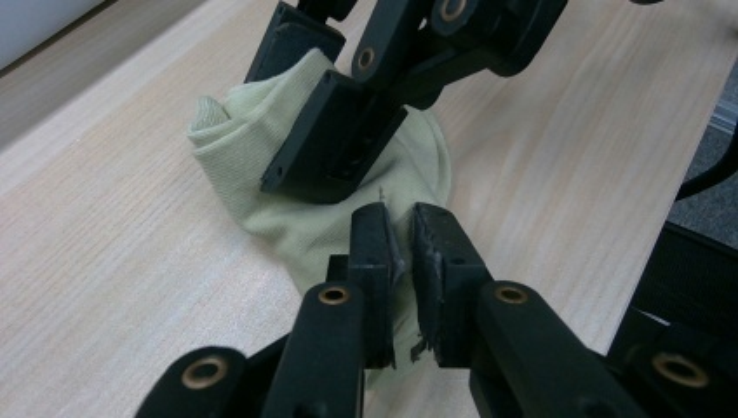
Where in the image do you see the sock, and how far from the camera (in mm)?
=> (416,171), 117 millimeters
